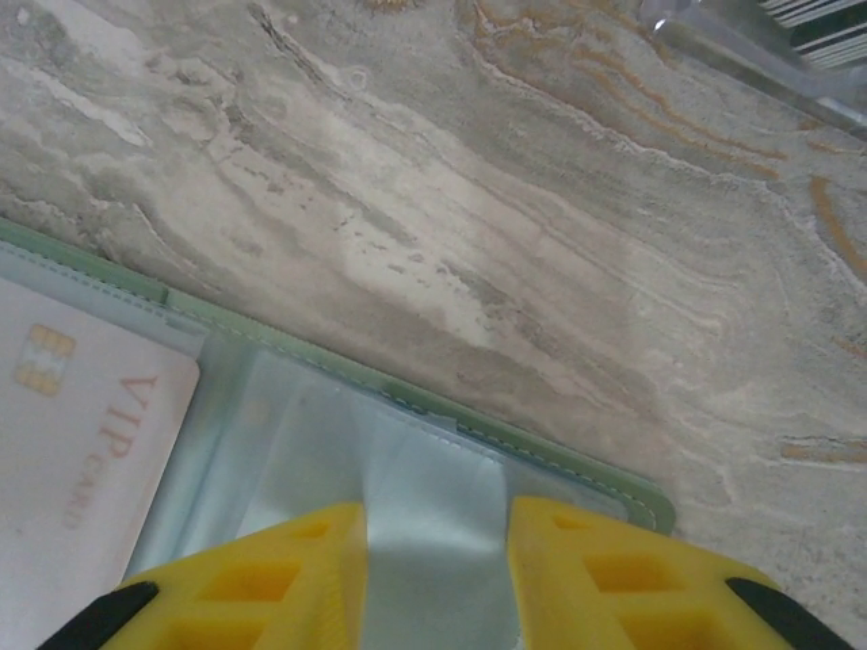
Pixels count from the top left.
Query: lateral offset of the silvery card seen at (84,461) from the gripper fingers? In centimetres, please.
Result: Roughly 6.7 cm left for the silvery card seen at (84,461).
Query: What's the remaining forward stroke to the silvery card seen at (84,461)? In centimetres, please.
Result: About 1.0 cm.
